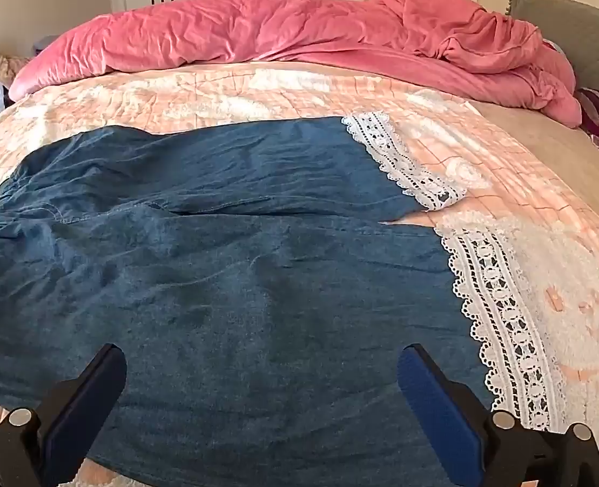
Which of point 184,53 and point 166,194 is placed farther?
point 184,53

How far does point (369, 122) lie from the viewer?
0.444 meters

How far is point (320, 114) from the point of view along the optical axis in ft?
1.534

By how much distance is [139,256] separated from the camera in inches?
8.41

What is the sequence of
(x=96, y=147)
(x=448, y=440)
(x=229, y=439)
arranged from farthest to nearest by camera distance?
(x=96, y=147)
(x=229, y=439)
(x=448, y=440)

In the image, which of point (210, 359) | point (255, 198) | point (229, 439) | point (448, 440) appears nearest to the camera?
point (448, 440)

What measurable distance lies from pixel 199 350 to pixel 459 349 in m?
0.154

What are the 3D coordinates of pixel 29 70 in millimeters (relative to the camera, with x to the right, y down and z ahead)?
(-809, -561, 671)

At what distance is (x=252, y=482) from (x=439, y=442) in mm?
97

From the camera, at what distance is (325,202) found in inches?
11.15

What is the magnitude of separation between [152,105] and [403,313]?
1.660 feet

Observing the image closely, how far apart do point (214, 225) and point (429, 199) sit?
210mm

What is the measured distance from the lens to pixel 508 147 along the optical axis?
471 mm

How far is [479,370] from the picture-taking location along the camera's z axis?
0.553 feet

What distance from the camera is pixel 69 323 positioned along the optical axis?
0.561ft

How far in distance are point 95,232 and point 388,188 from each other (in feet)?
0.893

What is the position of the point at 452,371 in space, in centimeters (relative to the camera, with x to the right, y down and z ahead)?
(9.1, 7.2, 16.9)

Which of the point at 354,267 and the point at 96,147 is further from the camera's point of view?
the point at 96,147

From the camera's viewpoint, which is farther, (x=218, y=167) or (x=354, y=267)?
(x=218, y=167)

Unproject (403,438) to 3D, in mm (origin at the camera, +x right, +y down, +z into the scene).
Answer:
(56, 98, 143)

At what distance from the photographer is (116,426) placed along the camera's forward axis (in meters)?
0.133

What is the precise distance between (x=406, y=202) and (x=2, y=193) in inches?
17.48

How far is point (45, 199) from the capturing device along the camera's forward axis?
24.6cm
